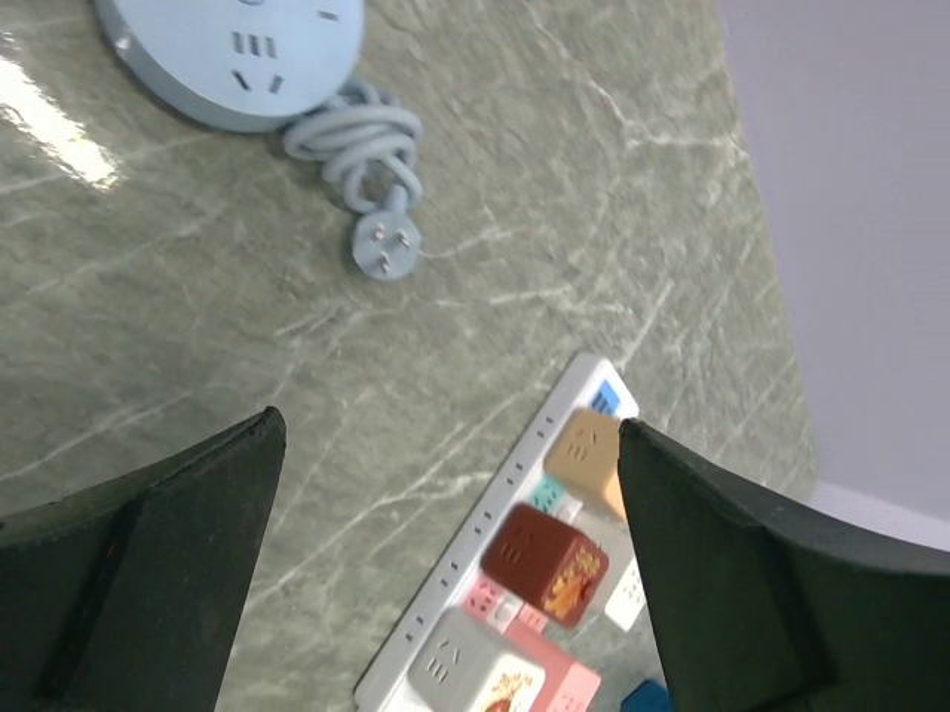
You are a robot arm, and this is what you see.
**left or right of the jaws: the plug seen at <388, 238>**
left

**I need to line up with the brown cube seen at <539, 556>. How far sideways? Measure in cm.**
4.8 cm right

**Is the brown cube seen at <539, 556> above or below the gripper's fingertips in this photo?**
below

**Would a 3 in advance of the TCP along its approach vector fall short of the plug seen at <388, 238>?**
yes

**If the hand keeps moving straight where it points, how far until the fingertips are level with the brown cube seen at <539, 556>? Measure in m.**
0.059 m

